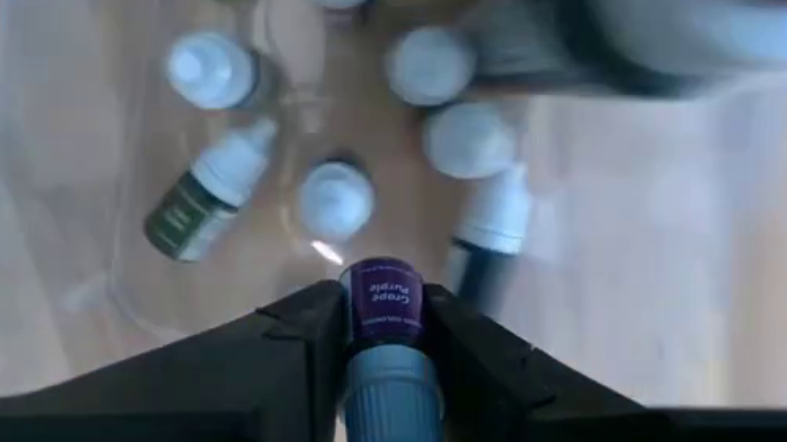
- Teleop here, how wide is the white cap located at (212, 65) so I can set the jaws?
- 21 mm
